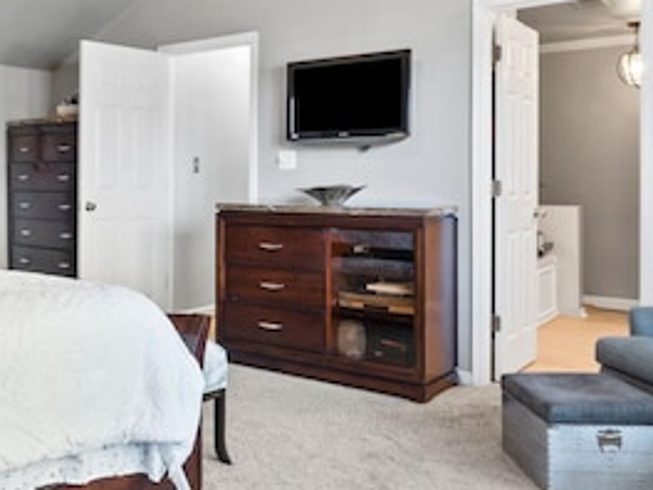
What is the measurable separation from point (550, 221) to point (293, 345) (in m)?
3.29

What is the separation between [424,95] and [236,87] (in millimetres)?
2145

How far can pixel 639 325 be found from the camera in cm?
359

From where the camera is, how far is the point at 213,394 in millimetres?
2744

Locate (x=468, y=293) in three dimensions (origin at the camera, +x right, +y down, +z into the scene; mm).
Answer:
(733, 244, 4403)

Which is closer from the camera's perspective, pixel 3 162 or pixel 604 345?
pixel 604 345

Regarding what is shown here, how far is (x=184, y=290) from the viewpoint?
5906 mm

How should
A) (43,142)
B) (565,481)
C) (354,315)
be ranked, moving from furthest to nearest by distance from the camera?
1. (43,142)
2. (354,315)
3. (565,481)

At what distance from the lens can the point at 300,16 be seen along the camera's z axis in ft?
15.5

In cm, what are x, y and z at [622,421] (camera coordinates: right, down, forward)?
(97, 59, 294)

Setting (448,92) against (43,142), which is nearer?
(448,92)

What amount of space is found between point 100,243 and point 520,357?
270cm

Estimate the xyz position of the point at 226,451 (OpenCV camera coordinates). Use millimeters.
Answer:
(-415, 807, 2953)

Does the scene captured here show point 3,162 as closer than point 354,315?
No

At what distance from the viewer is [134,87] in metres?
4.96

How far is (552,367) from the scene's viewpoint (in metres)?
4.84

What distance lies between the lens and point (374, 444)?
3.34 metres

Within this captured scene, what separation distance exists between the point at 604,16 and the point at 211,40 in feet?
10.5

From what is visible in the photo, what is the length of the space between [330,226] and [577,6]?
2912mm

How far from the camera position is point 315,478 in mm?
2890

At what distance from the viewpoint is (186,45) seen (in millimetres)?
5145

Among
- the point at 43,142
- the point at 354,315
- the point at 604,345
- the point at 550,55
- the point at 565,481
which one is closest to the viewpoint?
the point at 565,481

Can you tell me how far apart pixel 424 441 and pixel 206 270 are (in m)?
3.05
